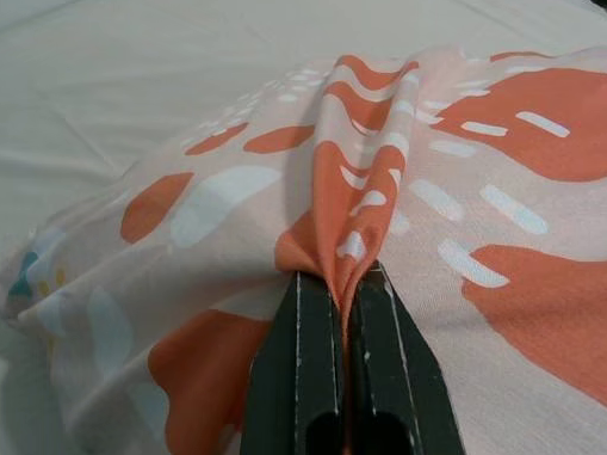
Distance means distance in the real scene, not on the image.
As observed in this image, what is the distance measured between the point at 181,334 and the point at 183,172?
0.067 meters

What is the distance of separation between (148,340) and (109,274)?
32 mm

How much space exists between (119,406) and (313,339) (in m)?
0.083

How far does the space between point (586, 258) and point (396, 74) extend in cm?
11.1

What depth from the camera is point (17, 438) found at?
1.030ft

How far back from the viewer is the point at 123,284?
0.149 meters

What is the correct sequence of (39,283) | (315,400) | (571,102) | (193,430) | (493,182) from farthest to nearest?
(39,283) → (571,102) → (493,182) → (193,430) → (315,400)

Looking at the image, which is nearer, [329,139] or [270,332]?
[270,332]

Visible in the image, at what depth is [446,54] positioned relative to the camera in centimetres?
22.1

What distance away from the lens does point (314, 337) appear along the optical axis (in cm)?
7.8

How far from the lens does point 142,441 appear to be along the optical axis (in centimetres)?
12.6

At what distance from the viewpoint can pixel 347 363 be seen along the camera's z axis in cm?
8.3

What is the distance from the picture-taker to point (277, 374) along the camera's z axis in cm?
7.3

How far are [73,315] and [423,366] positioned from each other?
0.135m

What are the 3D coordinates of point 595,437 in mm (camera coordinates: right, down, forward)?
(51, 37, 88)

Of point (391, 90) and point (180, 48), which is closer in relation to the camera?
point (391, 90)

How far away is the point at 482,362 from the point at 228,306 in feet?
0.187

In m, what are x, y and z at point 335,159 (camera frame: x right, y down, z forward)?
(0.008, -0.018, 0.132)

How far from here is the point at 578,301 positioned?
0.105 metres

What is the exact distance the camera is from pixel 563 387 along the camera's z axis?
0.094 metres

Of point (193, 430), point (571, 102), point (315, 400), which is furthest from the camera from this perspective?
point (571, 102)

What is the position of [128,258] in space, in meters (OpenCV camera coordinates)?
(-0.056, 0.010, 0.155)

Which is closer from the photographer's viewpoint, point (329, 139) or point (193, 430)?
point (193, 430)
